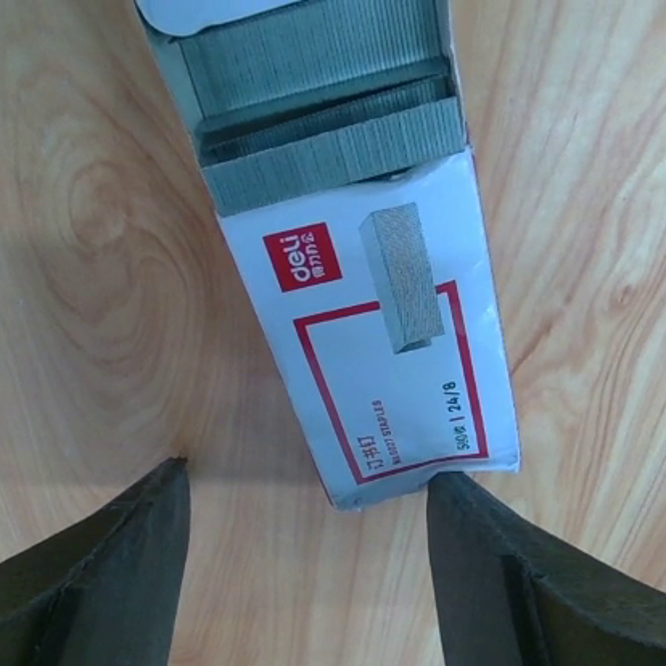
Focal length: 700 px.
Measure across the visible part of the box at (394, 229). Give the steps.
Physical size ~ 3.7 cm
Opposite edges: (234, 256), (482, 215)
Size in pixels = sqrt((482 - 234)**2 + (256 - 215)**2) = 251 px
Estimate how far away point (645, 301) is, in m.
0.12
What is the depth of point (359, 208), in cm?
10.0
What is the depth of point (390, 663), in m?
0.20
